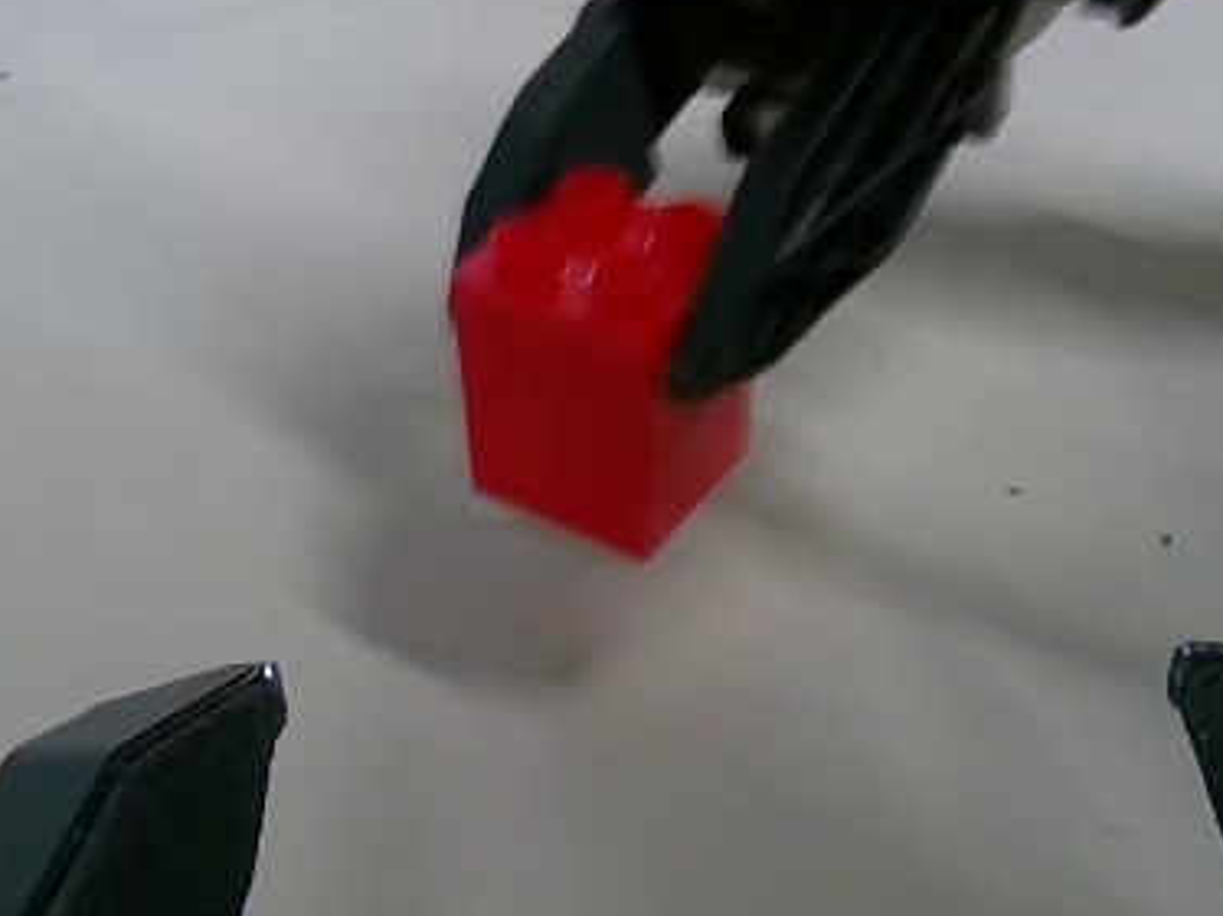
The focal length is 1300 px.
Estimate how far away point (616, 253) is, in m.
0.18
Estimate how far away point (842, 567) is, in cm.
21.9
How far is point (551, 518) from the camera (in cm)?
20.0
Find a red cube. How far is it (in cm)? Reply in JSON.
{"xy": [570, 309], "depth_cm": 17.3}
